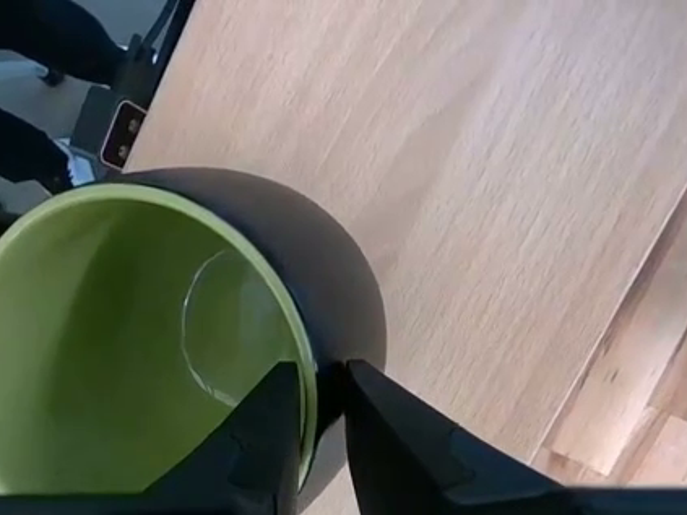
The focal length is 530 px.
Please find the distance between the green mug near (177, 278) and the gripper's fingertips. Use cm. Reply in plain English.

About 7.0 centimeters from the green mug near (177, 278).

